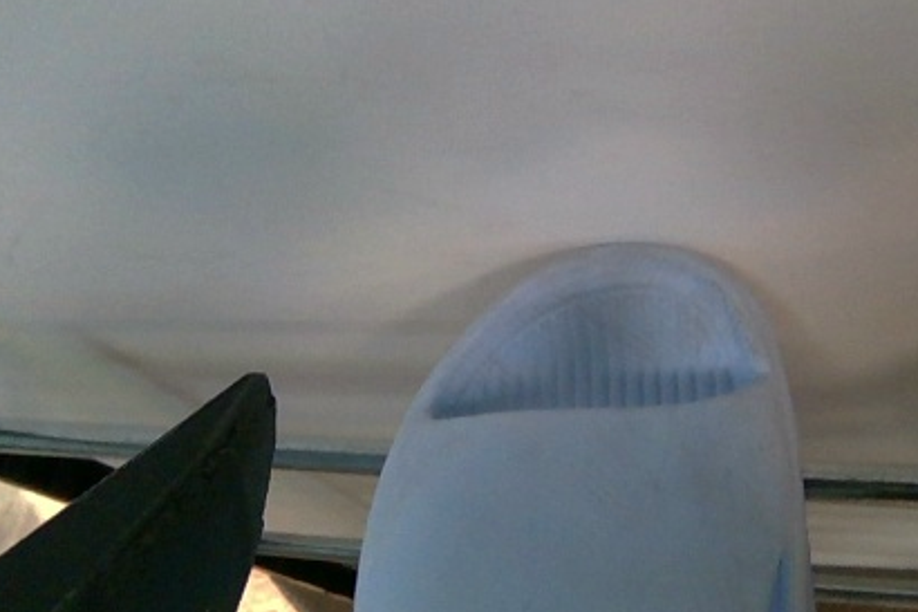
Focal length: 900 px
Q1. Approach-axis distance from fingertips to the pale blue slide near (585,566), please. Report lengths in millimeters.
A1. 26

